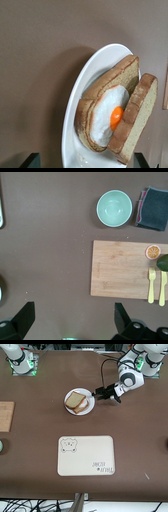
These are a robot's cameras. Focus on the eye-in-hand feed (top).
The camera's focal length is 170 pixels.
**Q: how far are the fingertips from the egg seen at (110, 114) (m)?**
The gap is 0.075 metres.

